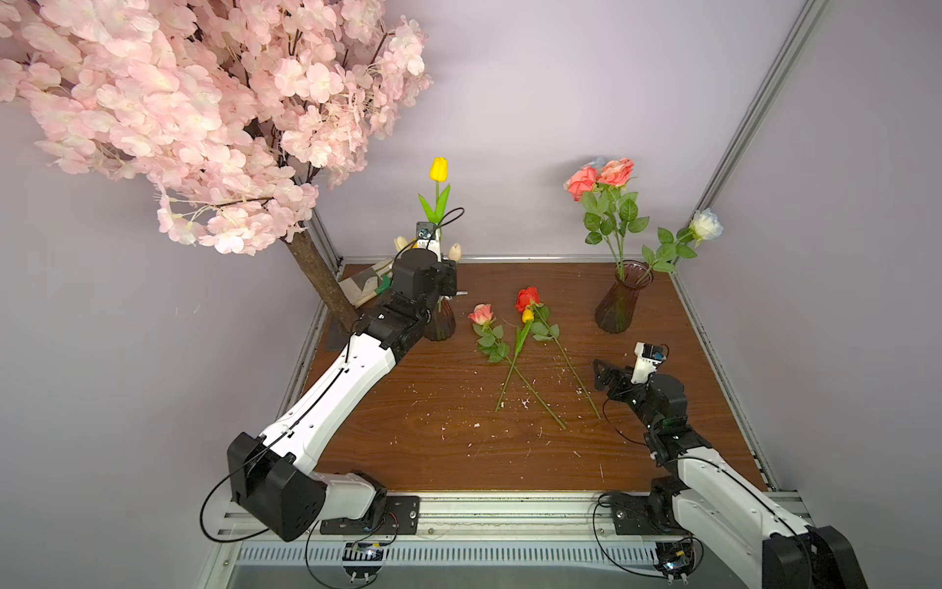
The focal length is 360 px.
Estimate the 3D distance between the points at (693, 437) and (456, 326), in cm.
63.2
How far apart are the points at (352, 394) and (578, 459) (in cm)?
58.9
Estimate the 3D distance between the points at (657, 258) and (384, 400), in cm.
78.0
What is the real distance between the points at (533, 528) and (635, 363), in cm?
40.7
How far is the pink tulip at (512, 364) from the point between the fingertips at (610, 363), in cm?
25.4
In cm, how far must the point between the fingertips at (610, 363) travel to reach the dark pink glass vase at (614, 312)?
20.1
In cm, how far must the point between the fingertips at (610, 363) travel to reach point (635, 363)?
10.2
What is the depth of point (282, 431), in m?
0.421
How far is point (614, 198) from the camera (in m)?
0.824
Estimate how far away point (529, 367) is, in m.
0.962
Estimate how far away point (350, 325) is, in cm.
101.5
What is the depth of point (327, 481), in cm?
52.6
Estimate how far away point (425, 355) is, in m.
0.995
